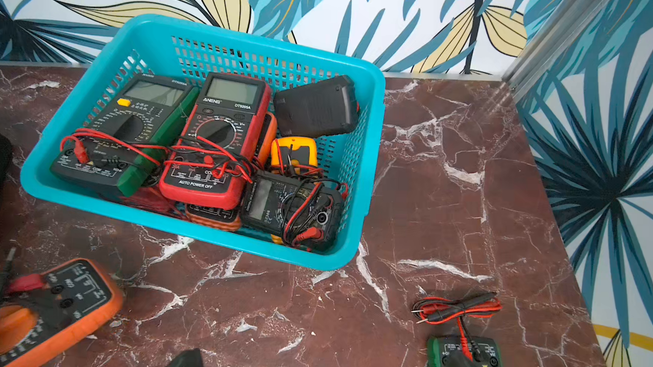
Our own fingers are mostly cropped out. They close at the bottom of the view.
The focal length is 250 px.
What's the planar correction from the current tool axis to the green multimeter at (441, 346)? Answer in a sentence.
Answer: To line the gripper up with the green multimeter at (441, 346) in its own frame, it should move 14.2cm right and 16.8cm down.
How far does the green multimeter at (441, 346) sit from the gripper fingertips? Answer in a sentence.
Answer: The Euclidean distance from the gripper fingertips to the green multimeter at (441, 346) is 26.1cm.
